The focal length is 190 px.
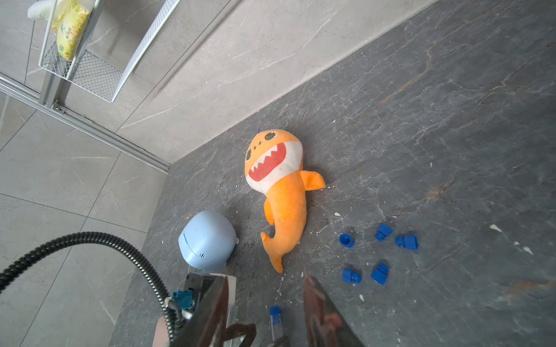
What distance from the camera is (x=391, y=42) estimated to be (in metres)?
0.38

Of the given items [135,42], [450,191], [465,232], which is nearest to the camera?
[465,232]

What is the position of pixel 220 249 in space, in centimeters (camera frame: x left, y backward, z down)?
(8.8, -36.2, 13.1)

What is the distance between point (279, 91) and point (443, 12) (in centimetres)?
34.6

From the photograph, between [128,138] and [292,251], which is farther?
[128,138]

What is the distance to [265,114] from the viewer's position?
1.808 feet

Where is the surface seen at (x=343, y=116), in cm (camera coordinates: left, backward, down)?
(-14.7, -37.7, -10.4)

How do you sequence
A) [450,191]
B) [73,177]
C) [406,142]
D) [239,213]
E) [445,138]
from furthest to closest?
[73,177] > [239,213] > [406,142] > [445,138] > [450,191]

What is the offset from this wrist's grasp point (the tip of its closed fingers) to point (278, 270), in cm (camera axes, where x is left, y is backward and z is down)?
(-1.7, -22.3, 9.7)

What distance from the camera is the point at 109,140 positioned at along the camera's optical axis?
0.76 m

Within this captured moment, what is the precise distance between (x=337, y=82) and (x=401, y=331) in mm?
409

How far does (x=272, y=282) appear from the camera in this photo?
0.33 metres

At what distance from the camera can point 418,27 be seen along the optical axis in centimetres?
35.4

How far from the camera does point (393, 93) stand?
13.01 inches

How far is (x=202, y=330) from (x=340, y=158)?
32.6cm

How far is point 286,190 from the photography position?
0.31m

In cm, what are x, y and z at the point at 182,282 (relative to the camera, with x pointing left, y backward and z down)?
(20.5, -47.2, 24.7)

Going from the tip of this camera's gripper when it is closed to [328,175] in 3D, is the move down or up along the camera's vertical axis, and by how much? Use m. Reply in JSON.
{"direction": "up", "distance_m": 0.048}

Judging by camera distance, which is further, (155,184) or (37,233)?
(155,184)

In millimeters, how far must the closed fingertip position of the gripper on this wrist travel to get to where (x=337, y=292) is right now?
215

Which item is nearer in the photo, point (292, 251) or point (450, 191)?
point (450, 191)

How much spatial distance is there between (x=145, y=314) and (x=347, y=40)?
811 millimetres

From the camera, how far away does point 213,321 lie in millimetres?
66

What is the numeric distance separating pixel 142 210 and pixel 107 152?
249 mm

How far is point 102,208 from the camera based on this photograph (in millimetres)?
700

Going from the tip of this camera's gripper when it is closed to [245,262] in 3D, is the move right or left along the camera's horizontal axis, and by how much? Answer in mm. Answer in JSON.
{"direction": "left", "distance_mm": 43}

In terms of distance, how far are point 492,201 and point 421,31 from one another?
0.986 ft
